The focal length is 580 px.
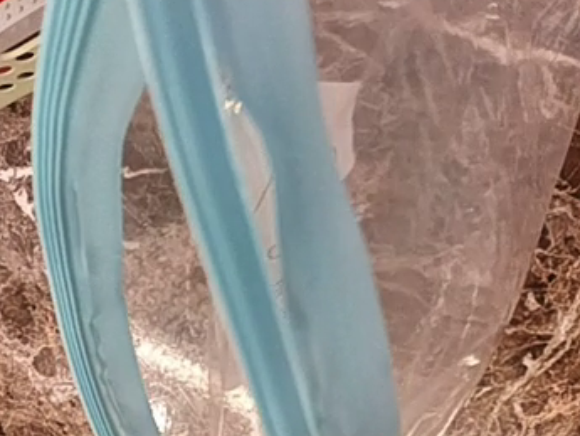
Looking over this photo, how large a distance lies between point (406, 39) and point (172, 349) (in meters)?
0.162

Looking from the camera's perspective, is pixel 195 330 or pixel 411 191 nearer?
pixel 411 191

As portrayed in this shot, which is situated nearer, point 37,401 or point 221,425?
point 221,425

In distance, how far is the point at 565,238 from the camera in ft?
0.638

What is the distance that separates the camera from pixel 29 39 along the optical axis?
0.657 ft

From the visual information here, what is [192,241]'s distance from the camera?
0.244m

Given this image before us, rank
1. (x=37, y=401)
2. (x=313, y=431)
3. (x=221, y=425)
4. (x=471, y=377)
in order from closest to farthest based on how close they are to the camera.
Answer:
(x=313, y=431)
(x=471, y=377)
(x=221, y=425)
(x=37, y=401)

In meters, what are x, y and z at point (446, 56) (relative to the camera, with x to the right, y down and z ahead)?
(0.059, -0.061, 0.206)

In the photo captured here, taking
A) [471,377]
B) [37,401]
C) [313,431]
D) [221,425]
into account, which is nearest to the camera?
[313,431]

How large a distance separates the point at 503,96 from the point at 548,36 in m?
0.030

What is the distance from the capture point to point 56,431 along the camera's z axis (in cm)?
27.1

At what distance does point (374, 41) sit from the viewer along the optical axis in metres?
0.213

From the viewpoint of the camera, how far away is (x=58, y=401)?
270 millimetres

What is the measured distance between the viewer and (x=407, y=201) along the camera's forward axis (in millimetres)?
211

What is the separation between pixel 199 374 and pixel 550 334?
14.6 cm

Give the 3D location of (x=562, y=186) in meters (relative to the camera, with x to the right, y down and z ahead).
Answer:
(0.100, -0.012, 0.195)

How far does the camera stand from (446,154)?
0.207 m

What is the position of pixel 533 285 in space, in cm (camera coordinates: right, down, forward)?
(8.9, 2.5, 19.8)

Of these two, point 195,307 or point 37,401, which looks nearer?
point 195,307

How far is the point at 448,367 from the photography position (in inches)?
8.20

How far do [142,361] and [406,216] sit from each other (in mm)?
135

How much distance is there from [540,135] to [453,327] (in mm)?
78

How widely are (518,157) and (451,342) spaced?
0.241 ft
